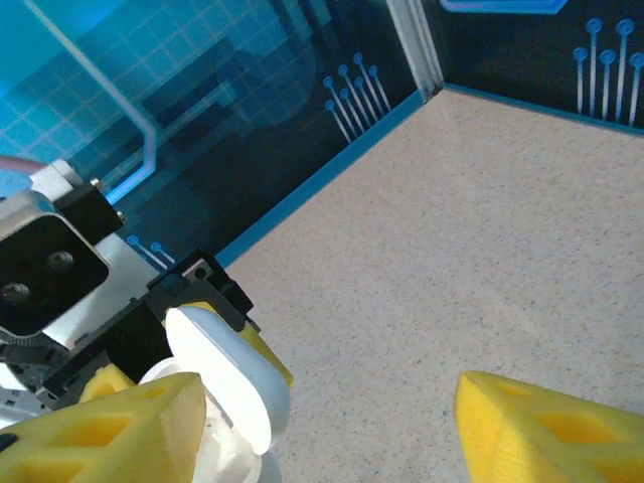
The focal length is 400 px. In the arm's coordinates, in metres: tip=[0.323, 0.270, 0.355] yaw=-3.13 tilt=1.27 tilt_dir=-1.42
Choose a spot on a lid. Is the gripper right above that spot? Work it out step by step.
Lid: at (232, 373)
Spot straight below the gripper: below the picture
Offset right in the picture: about -0.028 m
Offset up in the picture: about 0.010 m
Picture right, in the arm's axes = (cos(yaw), sin(yaw)) = (cos(-3.13), sin(-3.13)) = (-1.000, -0.012)
Picture up, in the arm's axes = (-sin(yaw), cos(yaw)) = (0.012, -1.000)
Move = offset right * picture right + offset up * picture up = -0.028 * (-1.000, -0.012) + 0.010 * (0.012, -1.000) = (0.028, -0.010) m
Goal = tip + move = (0.323, 0.270) + (0.028, -0.010) = (0.351, 0.260) m
Length of the move = sqrt(0.028^2 + (-0.010)^2) = 0.030 m
Lined up (within 0.02 m)? 0.030 >= 0.02, so no
